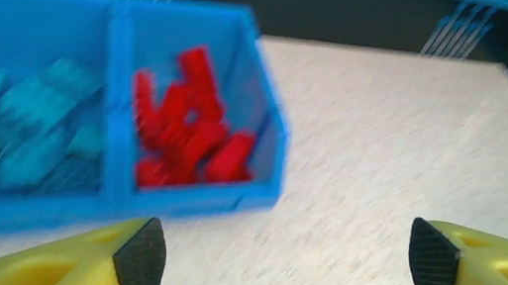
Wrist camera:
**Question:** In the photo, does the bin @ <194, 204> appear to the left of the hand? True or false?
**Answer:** True.

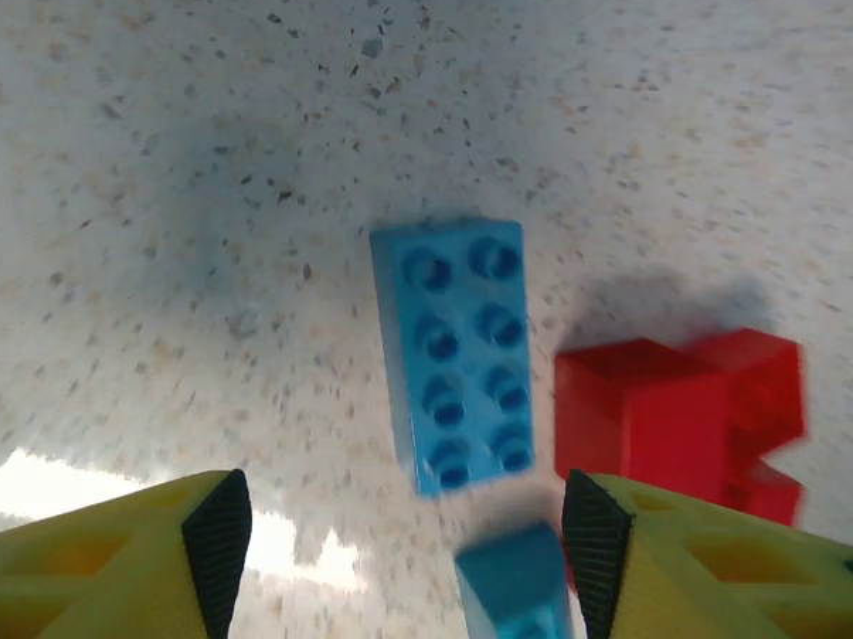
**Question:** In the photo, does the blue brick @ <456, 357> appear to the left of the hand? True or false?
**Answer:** False.

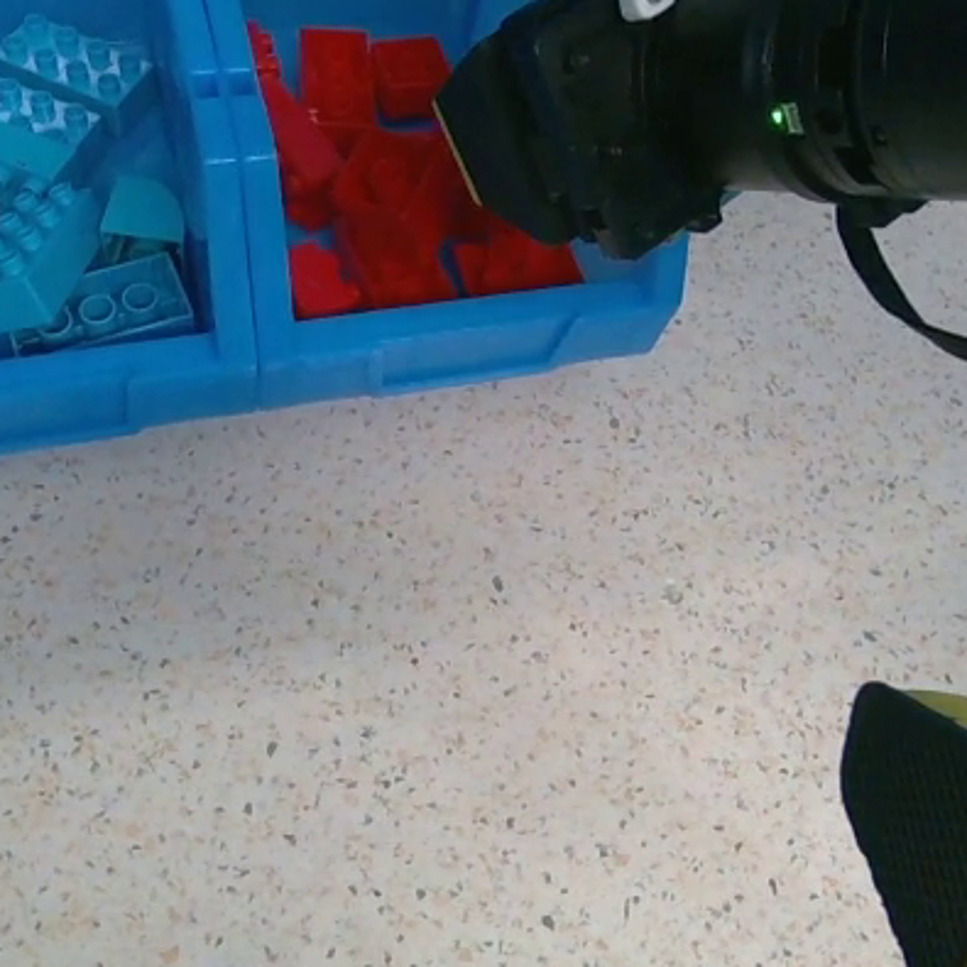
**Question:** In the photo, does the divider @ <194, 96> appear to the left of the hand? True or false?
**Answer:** True.

